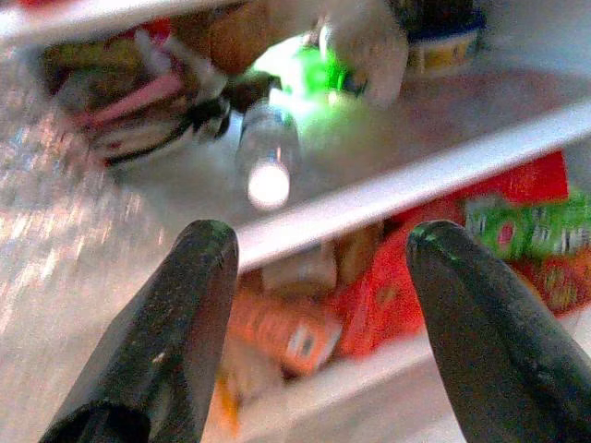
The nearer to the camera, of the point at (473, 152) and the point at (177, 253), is the point at (177, 253).
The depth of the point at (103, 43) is 0.408 m.
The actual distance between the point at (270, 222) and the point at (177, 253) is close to 0.192 m.
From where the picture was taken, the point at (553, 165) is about 0.349 m away.
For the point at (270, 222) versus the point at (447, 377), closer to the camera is the point at (447, 377).
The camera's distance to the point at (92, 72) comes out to 0.418 m.
